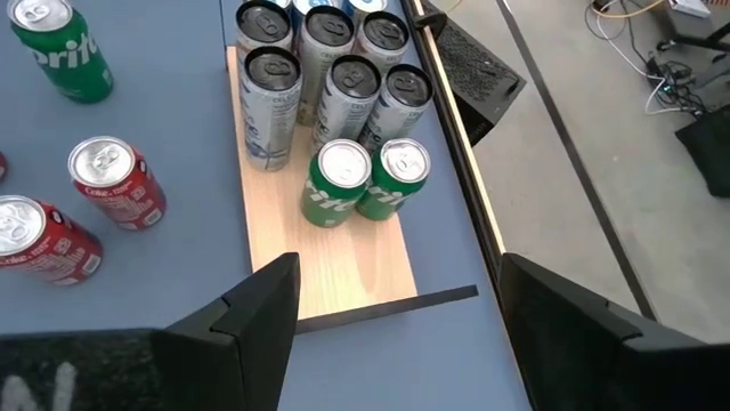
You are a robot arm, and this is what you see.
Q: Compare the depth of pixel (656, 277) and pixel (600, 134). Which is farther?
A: pixel (600, 134)
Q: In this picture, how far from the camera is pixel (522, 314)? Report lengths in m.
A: about 0.09 metres
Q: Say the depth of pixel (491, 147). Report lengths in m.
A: about 1.74 metres
